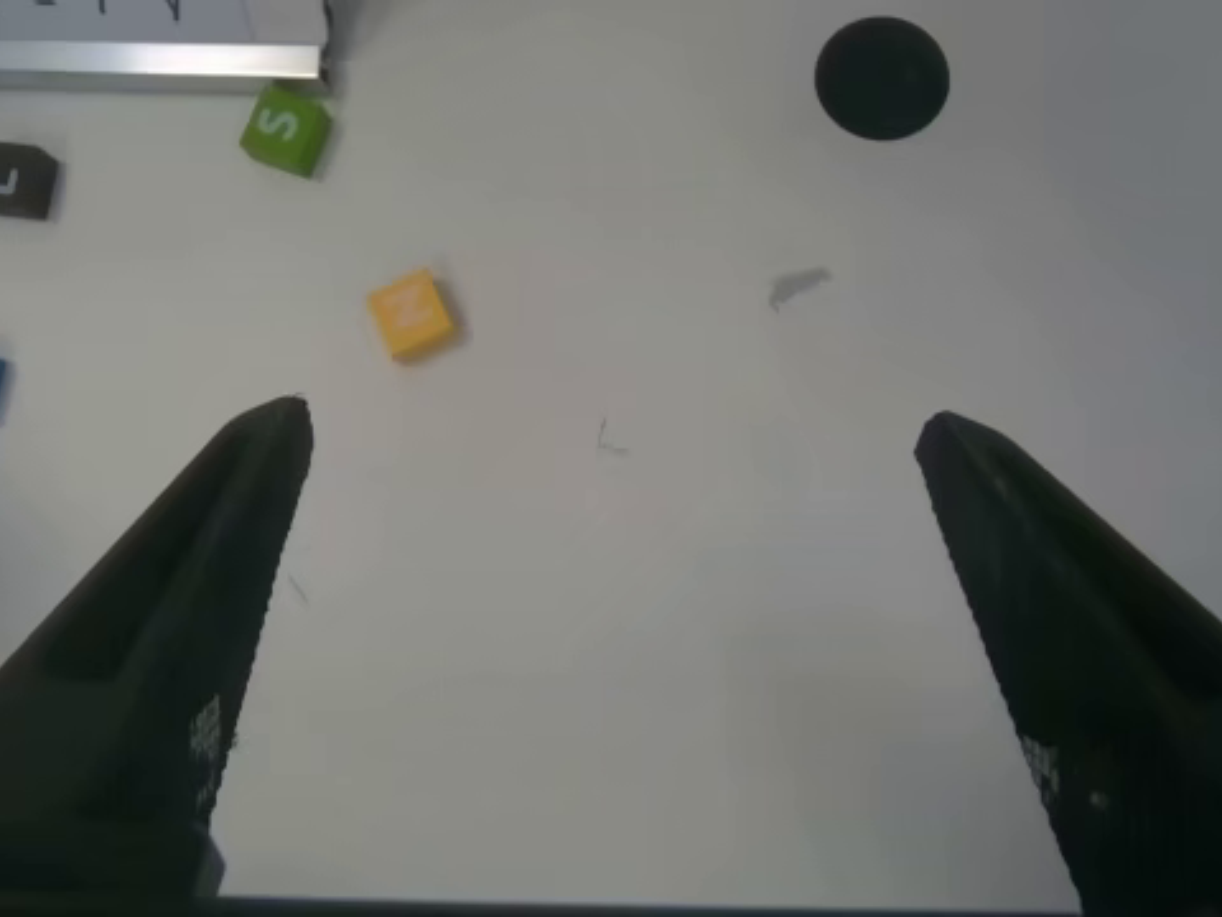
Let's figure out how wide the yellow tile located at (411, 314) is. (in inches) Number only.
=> 1.1
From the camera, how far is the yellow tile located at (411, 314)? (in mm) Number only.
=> 348
